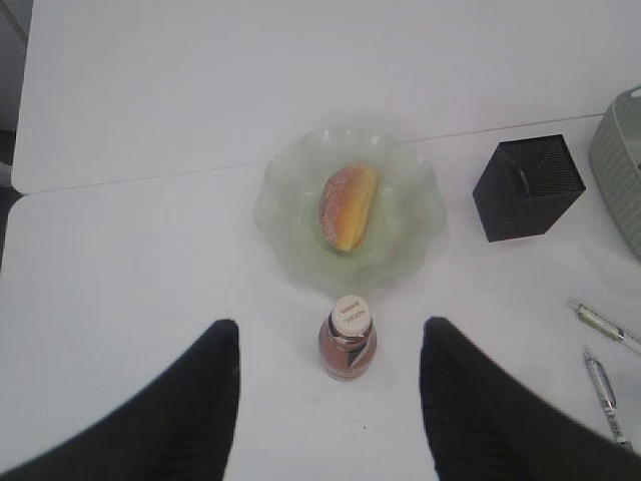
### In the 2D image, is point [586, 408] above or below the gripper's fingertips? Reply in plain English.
Point [586, 408] appears below the gripper's fingertips in the 2D image.

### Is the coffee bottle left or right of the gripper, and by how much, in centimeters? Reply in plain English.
The TCP must translate sideways to align with the coffee bottle, by 2 cm to the right.

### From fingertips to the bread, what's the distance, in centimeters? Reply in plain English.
Measured at the fingertips, my distance to the bread is 44 cm.

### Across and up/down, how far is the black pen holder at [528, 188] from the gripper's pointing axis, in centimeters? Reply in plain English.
The sideways and vertical offset from the gripper's axis to the black pen holder at [528, 188] is 21 cm to the right and 8 cm down.

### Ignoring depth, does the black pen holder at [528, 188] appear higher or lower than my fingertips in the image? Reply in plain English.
The black pen holder at [528, 188] is higher in the image.

